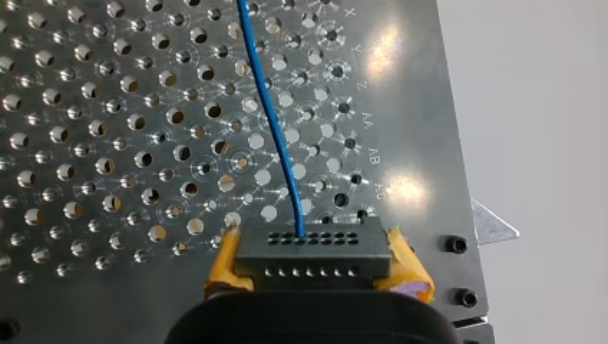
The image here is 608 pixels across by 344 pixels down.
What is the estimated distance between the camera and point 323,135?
236 mm

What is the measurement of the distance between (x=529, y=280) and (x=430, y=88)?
0.13 m

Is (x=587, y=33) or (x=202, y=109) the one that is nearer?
(x=202, y=109)

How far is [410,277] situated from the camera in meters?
0.11

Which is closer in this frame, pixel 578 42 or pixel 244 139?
pixel 244 139

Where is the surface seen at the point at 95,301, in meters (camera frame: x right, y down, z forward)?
(-0.110, 0.062, 0.227)

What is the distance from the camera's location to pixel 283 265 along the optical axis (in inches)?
4.26

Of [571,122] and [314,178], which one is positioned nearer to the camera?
[314,178]

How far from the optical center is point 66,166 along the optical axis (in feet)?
0.75

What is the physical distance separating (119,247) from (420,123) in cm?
17.6

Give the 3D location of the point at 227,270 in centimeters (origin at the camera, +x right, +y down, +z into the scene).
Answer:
(-2.0, 2.2, 11.1)

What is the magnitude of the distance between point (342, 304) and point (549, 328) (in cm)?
24.6

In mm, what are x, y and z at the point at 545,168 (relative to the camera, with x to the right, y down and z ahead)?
(147, -10, 266)

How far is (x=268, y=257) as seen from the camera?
0.356 feet

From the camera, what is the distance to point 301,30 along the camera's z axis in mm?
235

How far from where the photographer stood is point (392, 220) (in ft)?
0.79

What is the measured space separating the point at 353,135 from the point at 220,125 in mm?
73

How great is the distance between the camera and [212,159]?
232 millimetres

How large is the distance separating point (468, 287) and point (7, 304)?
24.6 cm

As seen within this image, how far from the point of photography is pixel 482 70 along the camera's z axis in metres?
0.26

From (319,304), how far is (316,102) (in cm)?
17.1
